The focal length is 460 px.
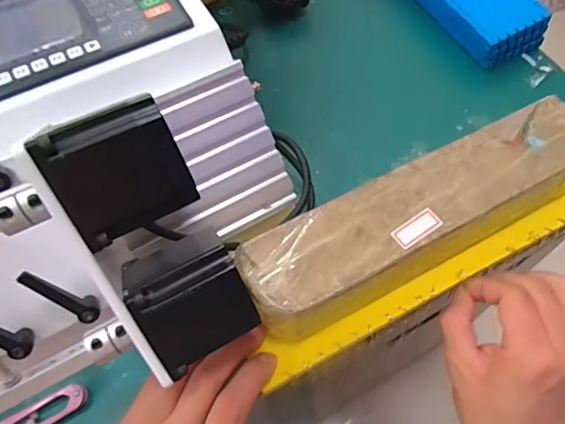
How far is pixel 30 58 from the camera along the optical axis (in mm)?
309

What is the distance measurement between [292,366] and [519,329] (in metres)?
0.15

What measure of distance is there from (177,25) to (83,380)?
269 millimetres

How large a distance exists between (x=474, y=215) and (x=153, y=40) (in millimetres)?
249

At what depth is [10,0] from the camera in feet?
1.10

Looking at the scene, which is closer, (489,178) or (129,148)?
(129,148)

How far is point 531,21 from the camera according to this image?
1.511ft

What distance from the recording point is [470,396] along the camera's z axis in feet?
0.98

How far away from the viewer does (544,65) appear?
18.68 inches

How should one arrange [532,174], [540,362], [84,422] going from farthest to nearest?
1. [84,422]
2. [532,174]
3. [540,362]

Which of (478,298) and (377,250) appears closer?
(377,250)

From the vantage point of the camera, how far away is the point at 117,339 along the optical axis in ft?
0.79

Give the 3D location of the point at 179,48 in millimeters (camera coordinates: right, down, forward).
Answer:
(-71, -113, 323)

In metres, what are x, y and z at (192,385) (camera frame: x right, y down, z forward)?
(-0.054, 0.107, 0.286)

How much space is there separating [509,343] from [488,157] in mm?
127

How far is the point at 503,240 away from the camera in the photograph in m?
0.35

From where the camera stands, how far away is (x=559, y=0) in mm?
1590

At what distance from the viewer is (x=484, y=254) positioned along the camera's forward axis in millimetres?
346

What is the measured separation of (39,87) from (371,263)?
23.9 cm

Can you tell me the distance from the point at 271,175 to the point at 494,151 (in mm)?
165

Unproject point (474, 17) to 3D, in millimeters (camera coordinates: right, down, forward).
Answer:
(209, -211, 483)

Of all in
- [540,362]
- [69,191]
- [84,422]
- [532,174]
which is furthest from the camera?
[84,422]

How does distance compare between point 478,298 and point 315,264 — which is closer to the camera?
point 315,264
